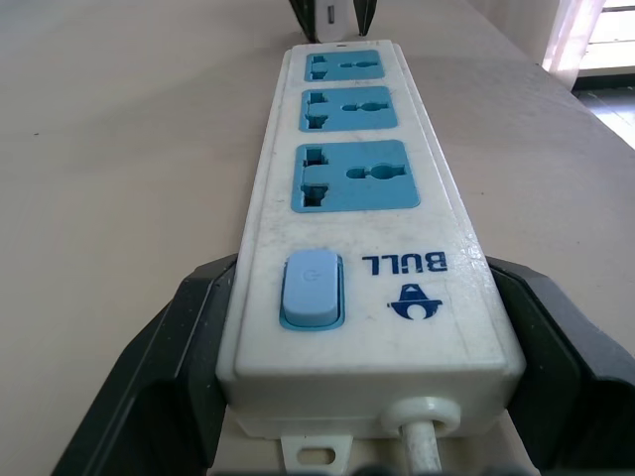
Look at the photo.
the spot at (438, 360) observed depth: 0.07 m.
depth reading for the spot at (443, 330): 0.07 m.
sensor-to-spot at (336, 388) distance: 0.07 m.
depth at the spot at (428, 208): 0.10 m.
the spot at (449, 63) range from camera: 0.25 m.
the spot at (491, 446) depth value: 0.09 m.
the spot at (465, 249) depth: 0.09 m.
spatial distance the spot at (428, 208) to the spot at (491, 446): 0.06 m.
